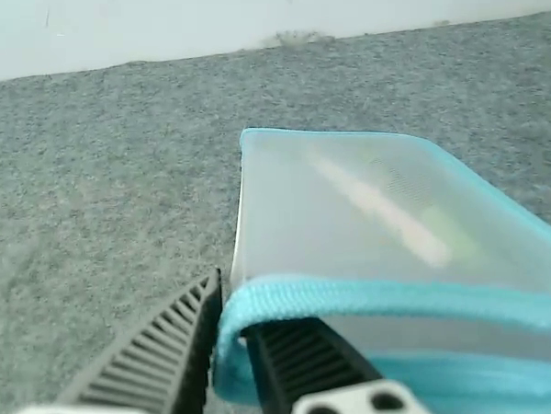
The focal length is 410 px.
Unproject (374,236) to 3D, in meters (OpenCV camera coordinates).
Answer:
(0.050, 0.015, 0.210)

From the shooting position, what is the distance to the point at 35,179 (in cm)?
28.4

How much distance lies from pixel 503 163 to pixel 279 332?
228mm

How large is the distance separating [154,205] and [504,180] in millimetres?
216

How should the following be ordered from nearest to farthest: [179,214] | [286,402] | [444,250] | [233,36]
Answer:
1. [286,402]
2. [444,250]
3. [179,214]
4. [233,36]

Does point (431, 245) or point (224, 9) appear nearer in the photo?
point (431, 245)

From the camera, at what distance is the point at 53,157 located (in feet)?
0.97

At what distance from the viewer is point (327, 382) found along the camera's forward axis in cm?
8.1

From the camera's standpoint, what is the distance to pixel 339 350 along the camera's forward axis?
0.292 ft

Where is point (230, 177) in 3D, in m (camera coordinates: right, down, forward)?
(-0.030, -0.019, 0.269)

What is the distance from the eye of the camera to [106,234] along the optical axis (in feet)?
0.81

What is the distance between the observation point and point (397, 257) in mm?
200

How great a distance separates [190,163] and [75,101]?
136 mm

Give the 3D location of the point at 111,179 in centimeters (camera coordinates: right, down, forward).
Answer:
(-11.0, -1.8, 27.7)

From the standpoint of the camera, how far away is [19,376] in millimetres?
193

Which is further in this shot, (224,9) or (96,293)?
(224,9)

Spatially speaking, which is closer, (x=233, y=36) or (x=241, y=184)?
(x=241, y=184)

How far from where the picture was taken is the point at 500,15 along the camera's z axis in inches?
15.91

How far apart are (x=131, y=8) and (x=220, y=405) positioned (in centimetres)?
33.7

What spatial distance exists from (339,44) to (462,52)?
0.345 ft

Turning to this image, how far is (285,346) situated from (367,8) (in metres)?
0.38

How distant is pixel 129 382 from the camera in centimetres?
8.0

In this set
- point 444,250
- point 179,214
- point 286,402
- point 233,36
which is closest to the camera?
point 286,402
